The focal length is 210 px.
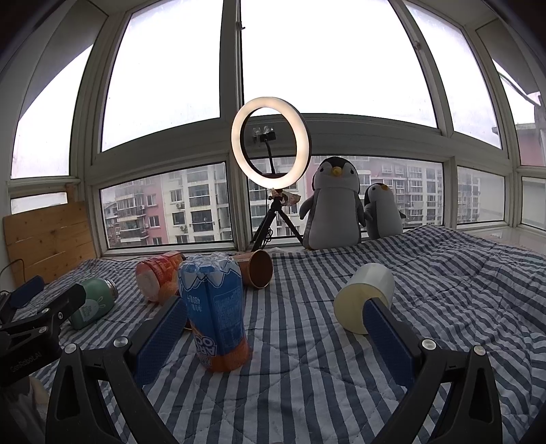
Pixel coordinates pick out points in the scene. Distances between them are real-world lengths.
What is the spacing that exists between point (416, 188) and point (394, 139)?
0.235 meters

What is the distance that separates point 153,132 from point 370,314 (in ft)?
2.756

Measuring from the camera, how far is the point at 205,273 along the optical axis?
172mm

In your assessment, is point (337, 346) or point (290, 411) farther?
point (337, 346)

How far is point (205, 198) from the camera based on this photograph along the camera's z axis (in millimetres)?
712

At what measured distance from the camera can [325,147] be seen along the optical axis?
61.5 centimetres

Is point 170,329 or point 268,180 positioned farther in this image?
point 268,180

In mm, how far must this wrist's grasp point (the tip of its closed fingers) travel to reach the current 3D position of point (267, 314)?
193

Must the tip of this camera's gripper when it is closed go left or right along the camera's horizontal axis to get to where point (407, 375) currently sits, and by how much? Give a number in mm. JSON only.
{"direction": "right", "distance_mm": 48}

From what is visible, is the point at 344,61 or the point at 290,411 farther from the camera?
the point at 344,61

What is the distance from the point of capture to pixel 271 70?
0.602 m

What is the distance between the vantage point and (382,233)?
1.933ft

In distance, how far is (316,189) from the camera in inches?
23.93

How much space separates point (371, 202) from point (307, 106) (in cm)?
40.1

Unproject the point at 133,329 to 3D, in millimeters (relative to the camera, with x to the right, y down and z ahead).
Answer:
(-218, 146, 250)

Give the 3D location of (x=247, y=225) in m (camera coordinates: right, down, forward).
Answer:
(-0.084, -0.034, 0.690)

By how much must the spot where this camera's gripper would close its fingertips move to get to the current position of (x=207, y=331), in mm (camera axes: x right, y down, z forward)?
(-64, 56, 52)

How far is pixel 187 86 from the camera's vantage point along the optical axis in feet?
1.911

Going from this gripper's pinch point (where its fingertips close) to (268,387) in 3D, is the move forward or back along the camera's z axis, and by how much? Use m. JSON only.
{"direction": "forward", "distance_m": 0.037}

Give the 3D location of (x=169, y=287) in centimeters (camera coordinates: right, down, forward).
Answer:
(-15.8, 7.7, 28.4)

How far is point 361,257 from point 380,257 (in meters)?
0.050

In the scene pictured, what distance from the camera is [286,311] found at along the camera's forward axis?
30.6 cm

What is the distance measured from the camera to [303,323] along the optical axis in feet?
0.883

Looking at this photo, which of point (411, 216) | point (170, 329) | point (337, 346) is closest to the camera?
point (170, 329)

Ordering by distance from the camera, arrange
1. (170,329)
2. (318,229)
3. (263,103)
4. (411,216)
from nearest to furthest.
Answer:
(170,329), (263,103), (318,229), (411,216)

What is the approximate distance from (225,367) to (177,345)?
8.5 cm

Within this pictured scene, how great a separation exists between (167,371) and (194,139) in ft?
2.133
